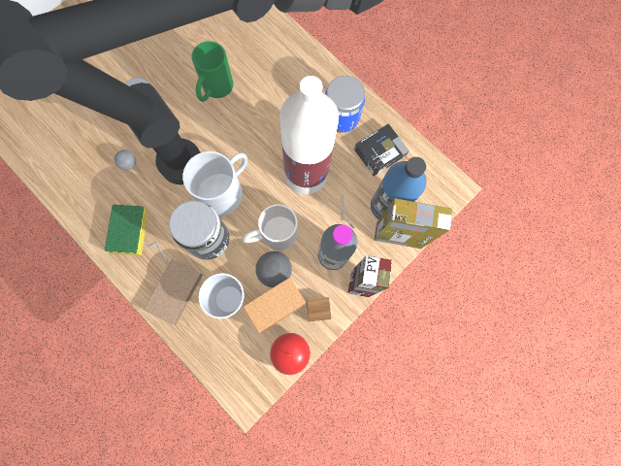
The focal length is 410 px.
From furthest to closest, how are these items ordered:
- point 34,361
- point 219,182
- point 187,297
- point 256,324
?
point 34,361
point 219,182
point 187,297
point 256,324

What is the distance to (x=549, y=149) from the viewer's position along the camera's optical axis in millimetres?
1553

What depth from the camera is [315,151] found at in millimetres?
635

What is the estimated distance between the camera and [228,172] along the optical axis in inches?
31.86

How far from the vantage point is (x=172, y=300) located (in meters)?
0.752

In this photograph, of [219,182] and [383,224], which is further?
[219,182]

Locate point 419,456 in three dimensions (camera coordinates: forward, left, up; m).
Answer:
(1.296, -0.343, -0.702)

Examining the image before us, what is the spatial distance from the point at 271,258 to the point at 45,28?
1.477 feet

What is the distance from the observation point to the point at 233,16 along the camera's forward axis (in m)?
0.921

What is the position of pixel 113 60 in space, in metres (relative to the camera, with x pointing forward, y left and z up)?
(0.886, 0.424, 0.370)

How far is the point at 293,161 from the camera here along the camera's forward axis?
68.7 centimetres

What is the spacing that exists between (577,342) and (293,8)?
4.585ft

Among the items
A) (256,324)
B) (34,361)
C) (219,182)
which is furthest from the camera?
(34,361)

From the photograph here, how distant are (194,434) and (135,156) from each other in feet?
2.994

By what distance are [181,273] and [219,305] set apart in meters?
0.092

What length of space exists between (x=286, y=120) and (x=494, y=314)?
44.59 inches

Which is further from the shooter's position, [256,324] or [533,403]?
[533,403]

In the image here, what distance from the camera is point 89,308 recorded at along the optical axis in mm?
1368

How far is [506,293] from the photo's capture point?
142.3cm

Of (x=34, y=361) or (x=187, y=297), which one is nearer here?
(x=187, y=297)

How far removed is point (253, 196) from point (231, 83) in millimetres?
248

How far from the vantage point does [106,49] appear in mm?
474

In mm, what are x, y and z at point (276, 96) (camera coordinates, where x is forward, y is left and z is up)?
(878, 73, 290)
